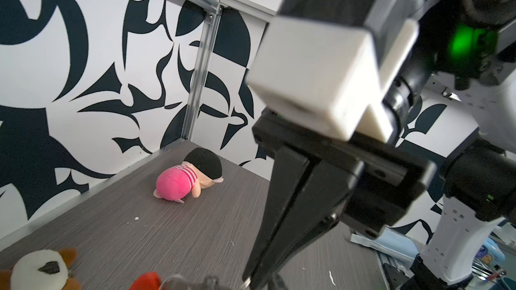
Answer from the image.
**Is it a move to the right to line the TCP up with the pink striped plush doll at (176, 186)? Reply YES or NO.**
NO

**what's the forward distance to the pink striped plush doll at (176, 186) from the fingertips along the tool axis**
36.0 cm

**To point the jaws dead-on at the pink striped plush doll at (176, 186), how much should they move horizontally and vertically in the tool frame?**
14.4 cm to the left, 16.8 cm down

